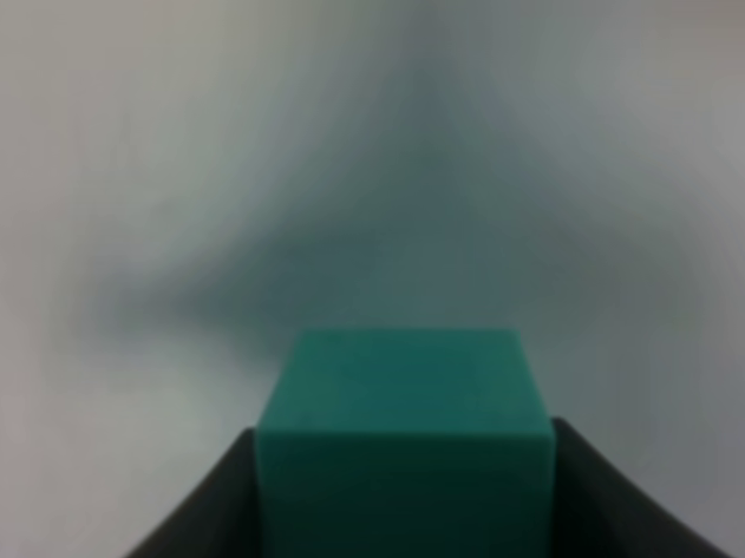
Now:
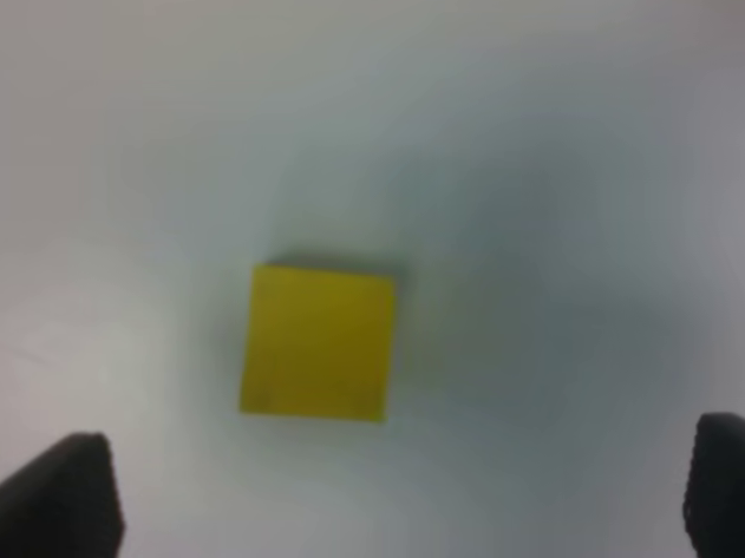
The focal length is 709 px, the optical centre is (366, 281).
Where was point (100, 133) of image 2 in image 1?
out of view
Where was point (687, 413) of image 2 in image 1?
out of view
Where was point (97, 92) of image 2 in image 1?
out of view
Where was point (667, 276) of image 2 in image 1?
out of view
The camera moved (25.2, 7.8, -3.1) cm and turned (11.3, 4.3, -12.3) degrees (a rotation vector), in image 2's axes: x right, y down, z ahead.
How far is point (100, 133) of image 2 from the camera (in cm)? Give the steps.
Same point in image 1: out of view, so can't triangulate
Depth by eye ≈ 22.1 cm
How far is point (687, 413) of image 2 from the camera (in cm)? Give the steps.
Same point in image 1: out of view, so can't triangulate
Depth by eye ≈ 24.1 cm
